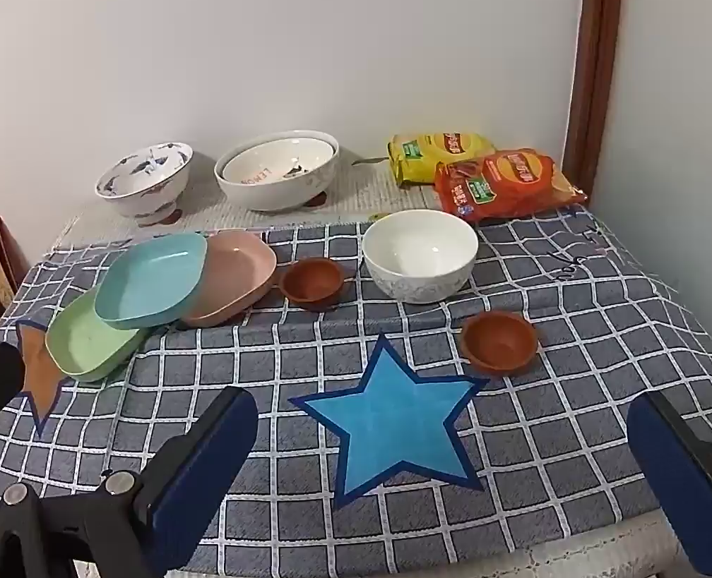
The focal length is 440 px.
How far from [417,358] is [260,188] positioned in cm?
31.8

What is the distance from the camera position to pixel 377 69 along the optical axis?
0.654 meters

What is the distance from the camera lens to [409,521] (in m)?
0.291

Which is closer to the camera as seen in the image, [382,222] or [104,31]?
[382,222]

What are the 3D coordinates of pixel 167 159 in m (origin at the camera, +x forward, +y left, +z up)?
(0.709, 0.349, 0.222)

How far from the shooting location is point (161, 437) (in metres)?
0.364

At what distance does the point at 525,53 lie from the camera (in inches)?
24.82

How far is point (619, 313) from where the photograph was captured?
40.4cm

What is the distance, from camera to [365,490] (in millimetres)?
316

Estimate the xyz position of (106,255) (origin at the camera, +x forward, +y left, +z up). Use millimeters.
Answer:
(570, 375, 43)

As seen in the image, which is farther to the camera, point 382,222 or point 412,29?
point 412,29

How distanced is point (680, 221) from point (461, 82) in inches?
16.85

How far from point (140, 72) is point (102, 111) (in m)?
0.111

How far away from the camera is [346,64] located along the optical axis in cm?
64.7

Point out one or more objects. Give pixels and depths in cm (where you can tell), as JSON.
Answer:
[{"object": "blue plate", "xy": [152, 279], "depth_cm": 49.1}, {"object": "pink plate", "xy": [237, 274], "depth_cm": 51.9}, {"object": "blue star", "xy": [393, 430], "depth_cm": 35.3}, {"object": "blue-patterned bowl", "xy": [145, 179]}, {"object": "green plate", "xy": [85, 341], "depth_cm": 46.6}, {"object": "large white bowl", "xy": [277, 169], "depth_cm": 71.0}]

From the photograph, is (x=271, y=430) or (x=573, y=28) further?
(x=573, y=28)

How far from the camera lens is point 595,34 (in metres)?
0.562

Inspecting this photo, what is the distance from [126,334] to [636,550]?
52.9 centimetres
